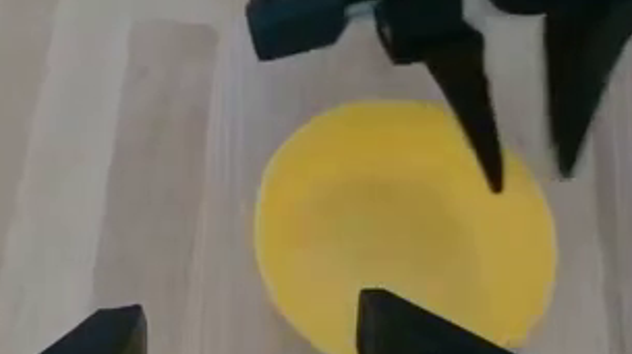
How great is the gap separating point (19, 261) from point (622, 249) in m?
0.283

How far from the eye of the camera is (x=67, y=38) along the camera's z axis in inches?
14.12

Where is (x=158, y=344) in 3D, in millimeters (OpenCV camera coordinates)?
(-73, 78, 302)

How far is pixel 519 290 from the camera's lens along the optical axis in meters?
0.299

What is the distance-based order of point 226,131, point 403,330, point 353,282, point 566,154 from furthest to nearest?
point 226,131 → point 353,282 → point 566,154 → point 403,330

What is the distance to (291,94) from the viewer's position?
35.4 centimetres

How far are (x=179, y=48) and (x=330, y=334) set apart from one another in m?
0.172

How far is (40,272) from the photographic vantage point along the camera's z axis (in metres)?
0.310

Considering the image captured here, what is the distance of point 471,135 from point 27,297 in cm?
21.2

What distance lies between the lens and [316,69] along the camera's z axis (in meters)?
0.360

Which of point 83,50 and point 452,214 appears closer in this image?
point 452,214

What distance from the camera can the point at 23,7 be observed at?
1.196 feet

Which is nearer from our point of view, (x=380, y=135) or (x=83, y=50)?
(x=380, y=135)

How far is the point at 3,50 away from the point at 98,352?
32.6 cm

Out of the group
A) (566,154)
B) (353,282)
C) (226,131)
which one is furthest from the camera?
(226,131)

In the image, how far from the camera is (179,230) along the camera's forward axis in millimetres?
323

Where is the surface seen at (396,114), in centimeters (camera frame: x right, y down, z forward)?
(3.4, -2.8, 31.8)

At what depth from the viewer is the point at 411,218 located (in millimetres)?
324

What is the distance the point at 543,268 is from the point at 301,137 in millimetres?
114

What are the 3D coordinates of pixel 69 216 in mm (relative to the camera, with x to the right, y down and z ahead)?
(-124, 20, 321)

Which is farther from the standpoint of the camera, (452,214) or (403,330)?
(452,214)

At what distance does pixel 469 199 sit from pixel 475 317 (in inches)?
2.09

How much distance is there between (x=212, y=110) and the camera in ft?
1.142
